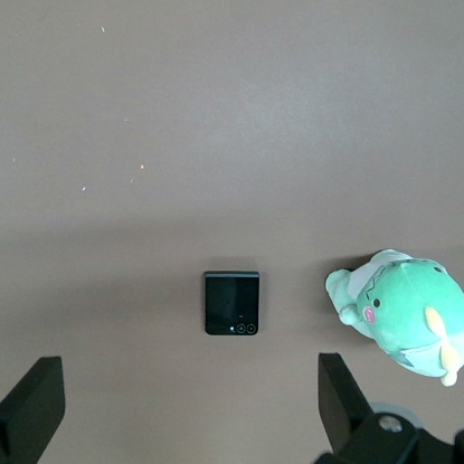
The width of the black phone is 70 millimeters.
